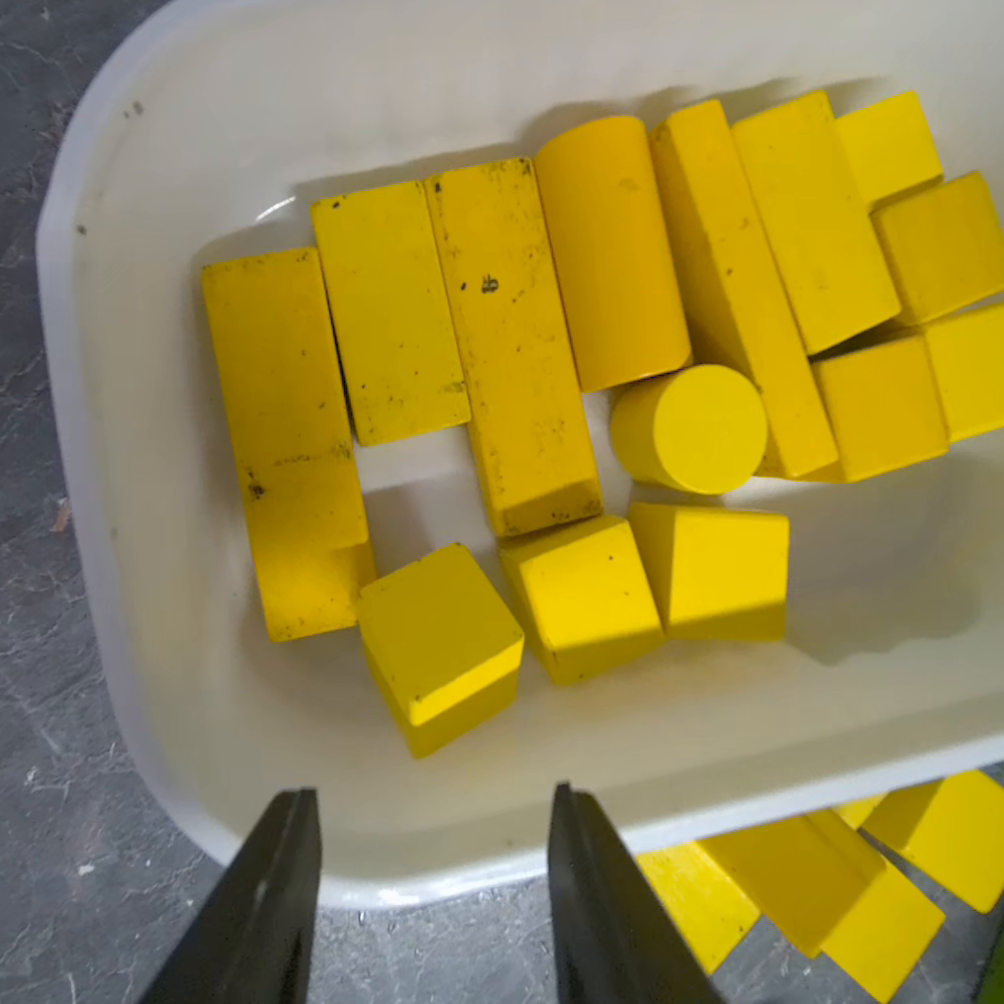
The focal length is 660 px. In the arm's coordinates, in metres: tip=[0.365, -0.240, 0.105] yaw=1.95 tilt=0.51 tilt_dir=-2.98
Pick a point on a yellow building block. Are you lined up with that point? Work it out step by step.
Yellow building block: pixel (403, 370)
Going straight down, the gripper lands at: (399, 710)
Offset right in the image ≈ 0.002 m
Offset up in the image ≈ 0.073 m
Image right, in the arm's axes = (cos(yaw), sin(yaw)) = (cos(1.95), sin(1.95)) = (-0.370, 0.929)
Image up, in the arm's axes = (-sin(yaw), cos(yaw)) = (-0.929, -0.370)
Move = offset right * image right + offset up * image up = 0.002 * (-0.370, 0.929) + 0.073 * (-0.929, -0.370) = (-0.069, -0.025) m
New position = tip + move = (0.365, -0.240) + (-0.069, -0.025) = (0.296, -0.265) m
Distance to move = sqrt((-0.069)^2 + (-0.025)^2) = 0.073 m
Lined up (within 0.02 m)? 0.073 >= 0.02, so no
